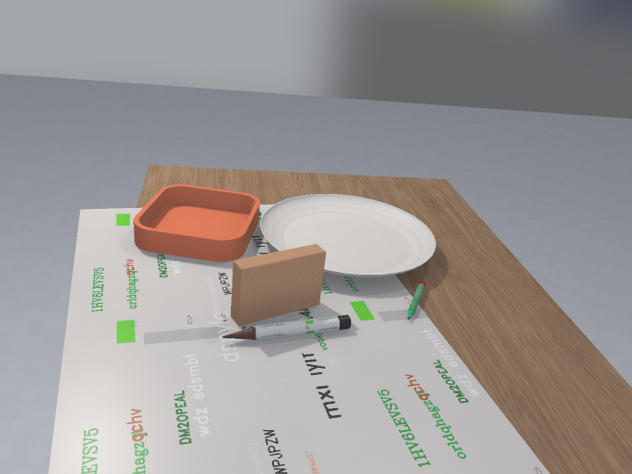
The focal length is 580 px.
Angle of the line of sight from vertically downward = 63°
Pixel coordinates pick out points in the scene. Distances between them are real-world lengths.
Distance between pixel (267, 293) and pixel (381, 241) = 25.1 centimeters
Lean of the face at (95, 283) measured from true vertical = 90°
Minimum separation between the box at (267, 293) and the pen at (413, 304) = 10.1 centimeters
